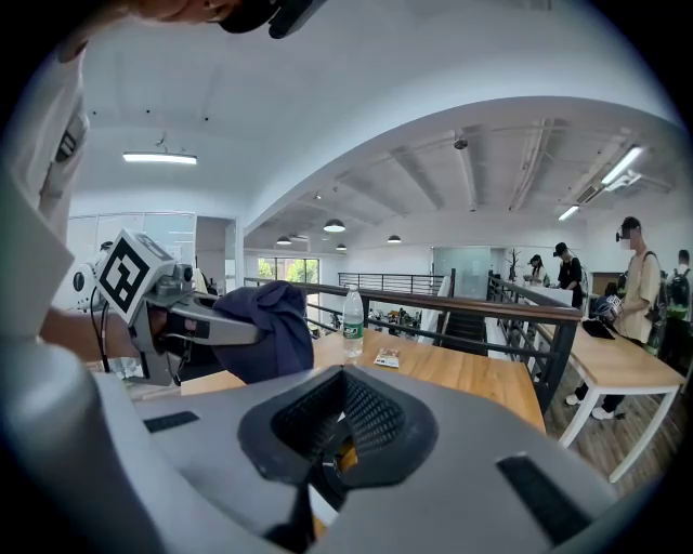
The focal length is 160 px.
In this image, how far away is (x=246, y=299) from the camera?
0.162m

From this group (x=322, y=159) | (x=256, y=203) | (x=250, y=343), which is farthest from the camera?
(x=256, y=203)

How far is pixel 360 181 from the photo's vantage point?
3796 mm

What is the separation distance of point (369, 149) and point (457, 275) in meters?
5.493

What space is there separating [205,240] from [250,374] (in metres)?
5.379

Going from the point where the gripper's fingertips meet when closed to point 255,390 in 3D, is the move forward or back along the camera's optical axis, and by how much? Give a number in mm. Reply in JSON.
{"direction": "back", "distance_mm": 42}

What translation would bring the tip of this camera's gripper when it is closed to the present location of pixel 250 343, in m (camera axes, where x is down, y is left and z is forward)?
(0.014, 0.099, 0.054)

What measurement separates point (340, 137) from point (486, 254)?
18.948 feet

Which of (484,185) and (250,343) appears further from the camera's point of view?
(484,185)

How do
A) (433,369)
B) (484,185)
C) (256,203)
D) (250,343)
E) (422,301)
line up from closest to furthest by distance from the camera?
(250,343)
(433,369)
(422,301)
(256,203)
(484,185)

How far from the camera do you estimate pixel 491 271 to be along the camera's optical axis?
4.334 m

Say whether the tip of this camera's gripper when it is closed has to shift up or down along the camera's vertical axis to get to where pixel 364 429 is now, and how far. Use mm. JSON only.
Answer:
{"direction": "down", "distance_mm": 31}

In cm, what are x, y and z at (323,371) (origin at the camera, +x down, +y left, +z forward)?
(5.6, 1.4, 9.5)

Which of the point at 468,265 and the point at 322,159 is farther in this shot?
the point at 468,265

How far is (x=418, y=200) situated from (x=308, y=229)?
4.287 metres

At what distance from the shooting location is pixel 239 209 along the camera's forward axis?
3065 mm

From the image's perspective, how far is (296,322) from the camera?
18.5 centimetres

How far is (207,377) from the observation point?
46.1 centimetres

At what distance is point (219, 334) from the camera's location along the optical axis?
140 millimetres

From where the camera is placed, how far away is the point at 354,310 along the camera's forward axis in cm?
68.2

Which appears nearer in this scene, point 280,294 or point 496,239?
point 280,294

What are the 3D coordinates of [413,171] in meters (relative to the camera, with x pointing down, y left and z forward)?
(-2.741, -1.633, 3.377)

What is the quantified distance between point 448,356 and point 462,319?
16.098 feet

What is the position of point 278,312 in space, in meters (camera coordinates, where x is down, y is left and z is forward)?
(0.032, 0.075, 0.173)

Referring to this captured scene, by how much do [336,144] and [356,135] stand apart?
254mm

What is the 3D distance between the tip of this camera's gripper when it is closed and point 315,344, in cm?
76.9

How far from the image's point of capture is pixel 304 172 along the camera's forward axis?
1.592m
